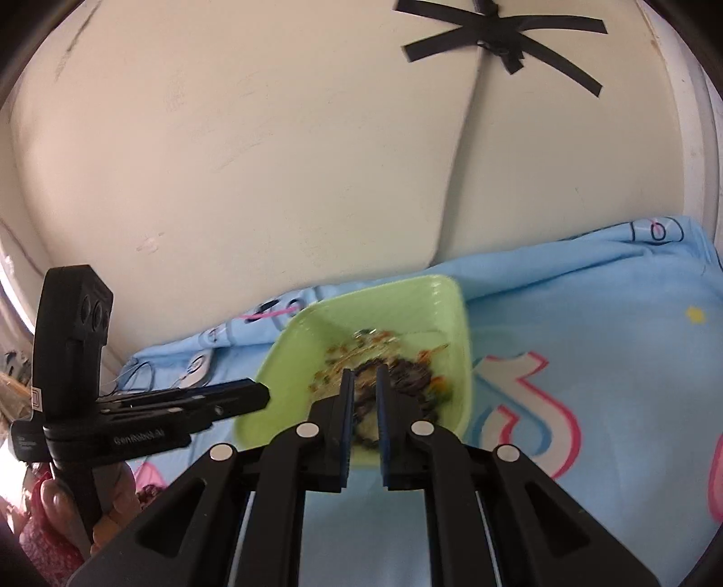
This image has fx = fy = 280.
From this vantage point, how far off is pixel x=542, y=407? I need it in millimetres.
152 mm
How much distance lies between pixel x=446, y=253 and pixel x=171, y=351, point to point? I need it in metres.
0.509 m
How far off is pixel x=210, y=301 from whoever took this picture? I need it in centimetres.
38.4 cm
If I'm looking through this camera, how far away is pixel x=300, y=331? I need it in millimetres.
284 mm
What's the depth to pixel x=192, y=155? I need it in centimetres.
24.4 cm
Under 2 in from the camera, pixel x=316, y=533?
no
